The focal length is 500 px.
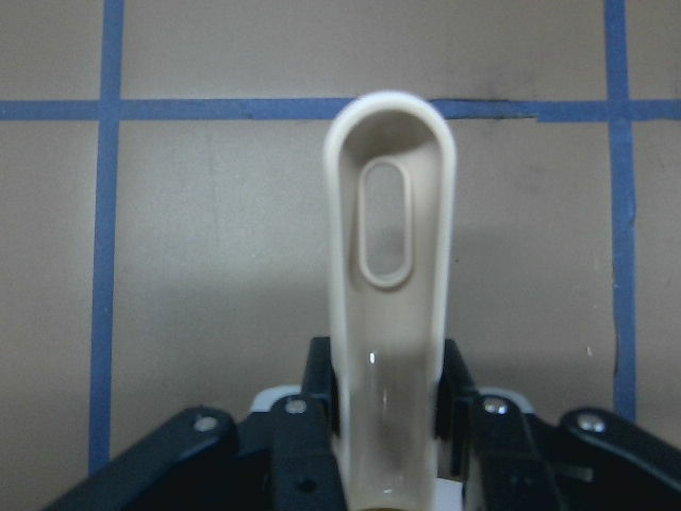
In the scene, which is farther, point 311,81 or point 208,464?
point 311,81

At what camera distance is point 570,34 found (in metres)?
0.228

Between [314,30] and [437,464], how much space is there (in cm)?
19.4

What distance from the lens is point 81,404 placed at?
0.232 m

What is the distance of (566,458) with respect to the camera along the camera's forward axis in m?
0.104

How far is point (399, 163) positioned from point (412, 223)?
0.020m

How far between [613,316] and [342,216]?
0.503 feet

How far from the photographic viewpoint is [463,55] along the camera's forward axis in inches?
9.07

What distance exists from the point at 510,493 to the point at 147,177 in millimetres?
211

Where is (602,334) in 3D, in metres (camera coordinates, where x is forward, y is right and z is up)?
(0.222, 0.113, -0.036)

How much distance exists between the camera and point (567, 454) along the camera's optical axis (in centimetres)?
10.4

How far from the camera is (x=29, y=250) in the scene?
0.236m

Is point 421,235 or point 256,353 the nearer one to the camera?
point 421,235

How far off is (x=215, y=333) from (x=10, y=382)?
0.101 m

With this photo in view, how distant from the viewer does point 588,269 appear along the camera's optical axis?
0.733ft

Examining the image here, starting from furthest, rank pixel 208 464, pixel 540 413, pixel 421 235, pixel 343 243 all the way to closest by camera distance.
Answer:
pixel 540 413, pixel 421 235, pixel 343 243, pixel 208 464

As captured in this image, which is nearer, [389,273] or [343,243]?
[343,243]

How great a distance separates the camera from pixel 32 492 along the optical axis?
23.1 centimetres

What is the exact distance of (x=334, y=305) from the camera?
0.138 m

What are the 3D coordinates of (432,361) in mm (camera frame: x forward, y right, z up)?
(141, 24, -31)

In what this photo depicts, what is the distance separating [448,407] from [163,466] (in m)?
0.070

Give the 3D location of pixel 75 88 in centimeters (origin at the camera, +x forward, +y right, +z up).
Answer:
(23.9, -13.2, 7.9)

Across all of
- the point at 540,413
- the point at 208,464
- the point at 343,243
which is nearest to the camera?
the point at 208,464
